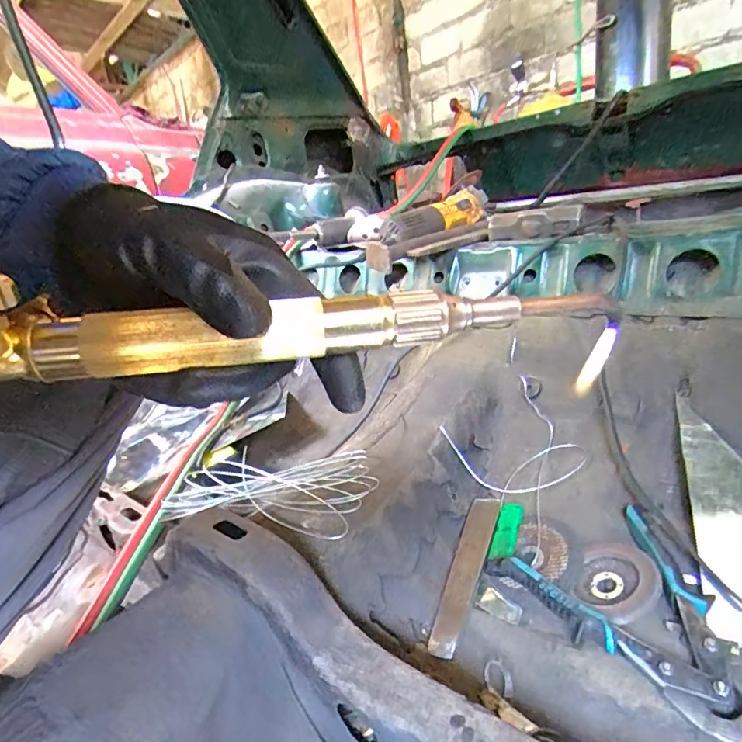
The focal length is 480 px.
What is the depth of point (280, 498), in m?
0.497
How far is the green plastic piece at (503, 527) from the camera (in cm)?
47.9
